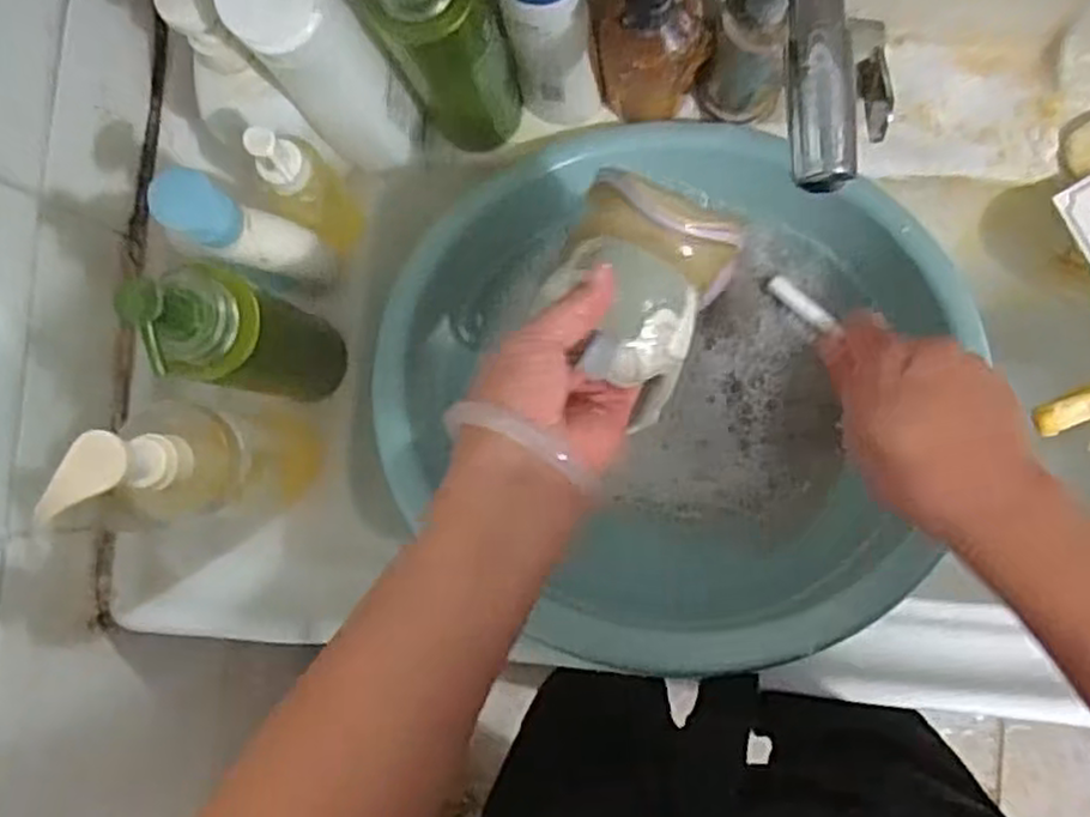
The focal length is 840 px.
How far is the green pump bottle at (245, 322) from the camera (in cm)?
48.4
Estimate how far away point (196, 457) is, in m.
0.467
